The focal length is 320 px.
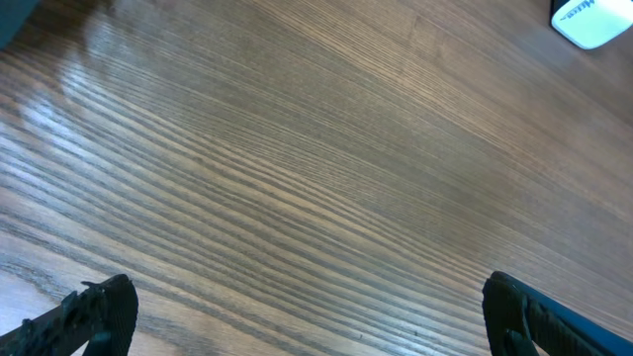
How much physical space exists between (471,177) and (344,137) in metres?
0.14

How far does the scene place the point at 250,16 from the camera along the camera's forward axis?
0.853 feet

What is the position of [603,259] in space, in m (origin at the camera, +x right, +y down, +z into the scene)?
(0.321, 0.090, 0.355)

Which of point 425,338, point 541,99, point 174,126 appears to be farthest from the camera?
point 541,99

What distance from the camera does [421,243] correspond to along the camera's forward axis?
0.885 feet

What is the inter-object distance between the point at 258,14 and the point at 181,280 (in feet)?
0.70

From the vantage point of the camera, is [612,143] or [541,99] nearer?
[541,99]

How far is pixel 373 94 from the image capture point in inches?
11.35

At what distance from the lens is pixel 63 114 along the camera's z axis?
195 mm

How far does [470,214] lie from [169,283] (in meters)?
0.26

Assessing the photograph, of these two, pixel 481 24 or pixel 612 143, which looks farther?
pixel 612 143

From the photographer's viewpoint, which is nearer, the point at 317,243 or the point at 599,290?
the point at 317,243

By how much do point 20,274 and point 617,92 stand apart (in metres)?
0.68

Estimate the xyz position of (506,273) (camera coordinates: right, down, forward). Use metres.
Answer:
(0.176, 0.088, 0.295)

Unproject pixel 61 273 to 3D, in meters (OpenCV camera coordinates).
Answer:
(-0.142, 0.053, 0.177)

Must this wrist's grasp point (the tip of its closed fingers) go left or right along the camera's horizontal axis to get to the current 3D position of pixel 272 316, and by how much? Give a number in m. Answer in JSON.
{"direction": "left", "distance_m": 0.029}

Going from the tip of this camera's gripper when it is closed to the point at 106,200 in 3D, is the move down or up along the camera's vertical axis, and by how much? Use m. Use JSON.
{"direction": "up", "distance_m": 0.021}

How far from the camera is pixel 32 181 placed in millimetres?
181

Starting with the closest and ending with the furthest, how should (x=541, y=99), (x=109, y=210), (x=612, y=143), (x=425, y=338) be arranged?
(x=109, y=210)
(x=425, y=338)
(x=541, y=99)
(x=612, y=143)

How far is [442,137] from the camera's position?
307mm

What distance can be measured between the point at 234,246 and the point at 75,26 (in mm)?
179

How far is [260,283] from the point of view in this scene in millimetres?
214

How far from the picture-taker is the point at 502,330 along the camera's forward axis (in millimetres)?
80

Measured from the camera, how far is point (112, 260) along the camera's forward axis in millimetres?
187

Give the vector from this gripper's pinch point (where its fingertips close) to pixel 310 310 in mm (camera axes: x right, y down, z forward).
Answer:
(-4, 57, 127)

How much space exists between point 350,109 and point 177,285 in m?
0.19

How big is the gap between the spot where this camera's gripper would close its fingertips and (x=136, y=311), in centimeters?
4.8
